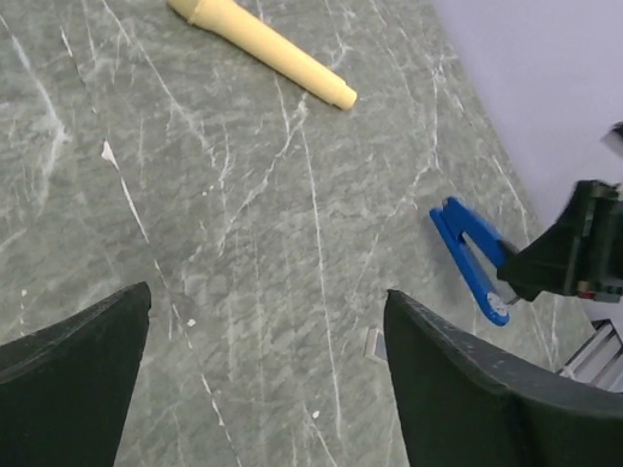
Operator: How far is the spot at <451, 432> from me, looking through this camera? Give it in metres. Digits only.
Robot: 0.092
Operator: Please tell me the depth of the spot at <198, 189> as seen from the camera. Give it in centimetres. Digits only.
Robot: 43.3
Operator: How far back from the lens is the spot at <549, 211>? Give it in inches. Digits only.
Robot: 30.8
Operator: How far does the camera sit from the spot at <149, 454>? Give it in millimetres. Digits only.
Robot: 337
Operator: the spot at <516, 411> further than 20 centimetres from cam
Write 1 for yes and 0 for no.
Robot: 0
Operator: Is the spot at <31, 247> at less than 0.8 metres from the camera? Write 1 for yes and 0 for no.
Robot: 1
